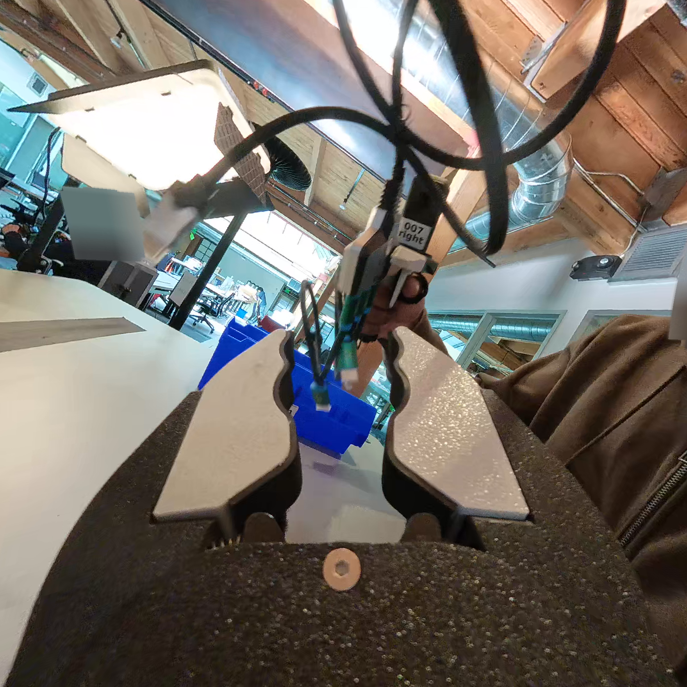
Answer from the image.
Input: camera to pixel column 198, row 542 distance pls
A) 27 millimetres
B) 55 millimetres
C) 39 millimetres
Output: B
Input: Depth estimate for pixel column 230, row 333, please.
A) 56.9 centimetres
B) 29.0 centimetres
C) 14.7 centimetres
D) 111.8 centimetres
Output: A
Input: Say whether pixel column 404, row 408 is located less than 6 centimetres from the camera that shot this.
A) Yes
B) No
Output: B
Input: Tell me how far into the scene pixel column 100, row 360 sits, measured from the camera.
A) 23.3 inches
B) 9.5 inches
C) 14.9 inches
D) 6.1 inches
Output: C
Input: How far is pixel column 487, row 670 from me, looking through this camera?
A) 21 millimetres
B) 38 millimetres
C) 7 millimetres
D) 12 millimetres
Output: B
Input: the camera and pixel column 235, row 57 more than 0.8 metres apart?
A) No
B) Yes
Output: B
